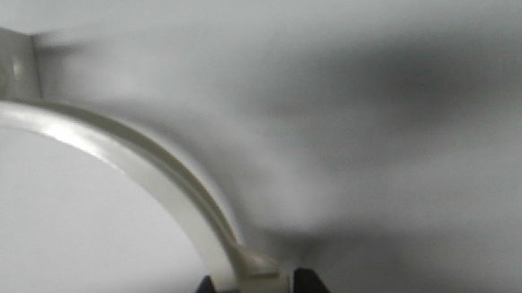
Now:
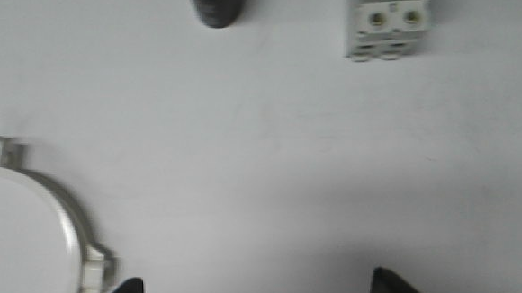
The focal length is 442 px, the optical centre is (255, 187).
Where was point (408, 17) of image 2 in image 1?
out of view
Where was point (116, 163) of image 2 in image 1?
[264, 54]
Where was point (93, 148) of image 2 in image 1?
[210, 29]
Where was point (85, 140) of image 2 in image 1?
[190, 14]
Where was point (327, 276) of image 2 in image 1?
out of view
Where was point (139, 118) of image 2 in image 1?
out of view
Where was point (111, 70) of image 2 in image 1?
out of view
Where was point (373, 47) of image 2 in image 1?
out of view
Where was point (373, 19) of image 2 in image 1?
out of view
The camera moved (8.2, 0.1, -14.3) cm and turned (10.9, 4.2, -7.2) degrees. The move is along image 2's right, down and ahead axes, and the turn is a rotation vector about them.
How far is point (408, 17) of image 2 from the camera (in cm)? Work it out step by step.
Match in image 1: out of view, so can't triangulate
Depth by eye ~ 23.3 cm
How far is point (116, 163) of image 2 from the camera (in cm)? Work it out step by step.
Match in image 1: (264, 54)
Lens distortion: small
With the camera's turn undone = (264, 54) rotated by (-10.9, -4.2, 7.2) degrees = (243, 142)
Parallax in x = 243 - 116 = 127 px
Pixels from centre = 243 - 255 = -12 px
Depth = (focal length * move right - pixels from centre * move ahead) / parallax = (442 * 8.2 - (-12) * (-14.3)) / 127 = (3624.4 - 171.6) / 127 = 3452.8 / 127 = 27.2 cm
